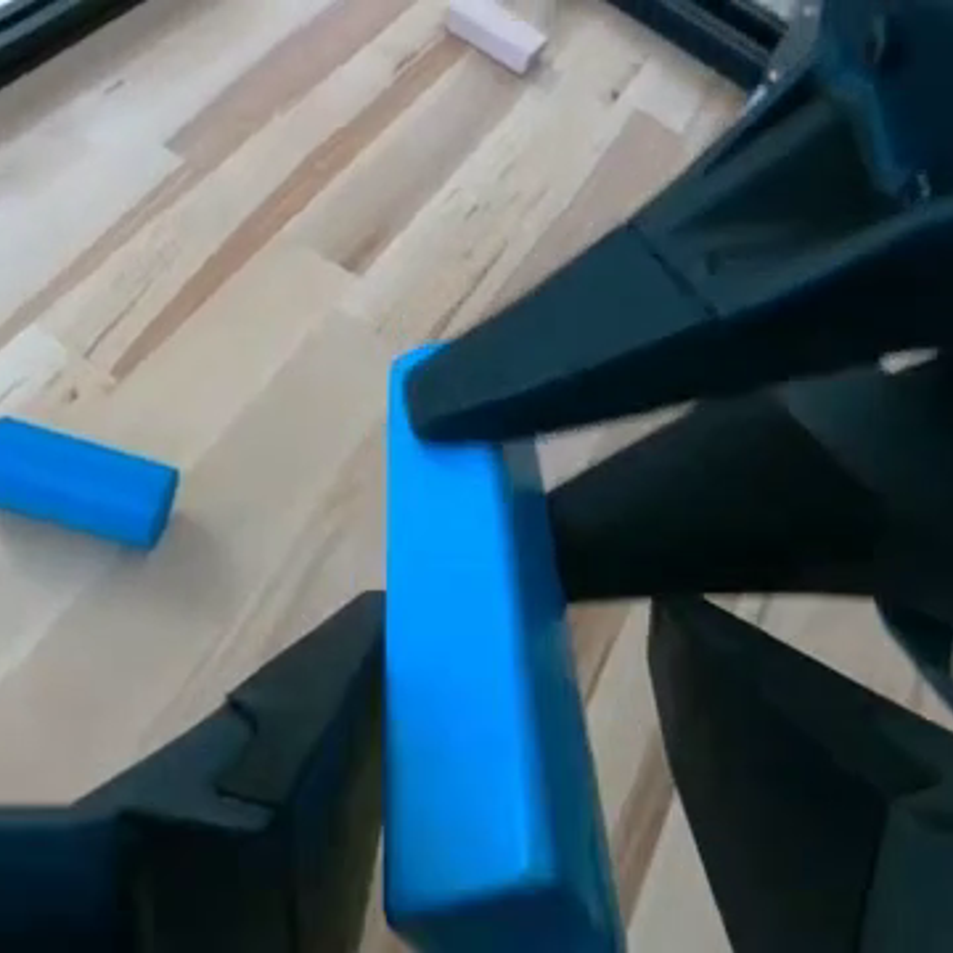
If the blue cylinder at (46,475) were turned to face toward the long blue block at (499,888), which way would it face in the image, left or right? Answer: right
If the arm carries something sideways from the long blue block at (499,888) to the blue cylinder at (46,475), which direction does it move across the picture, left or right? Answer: left
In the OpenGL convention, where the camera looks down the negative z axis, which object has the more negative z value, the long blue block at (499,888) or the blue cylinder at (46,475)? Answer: the blue cylinder
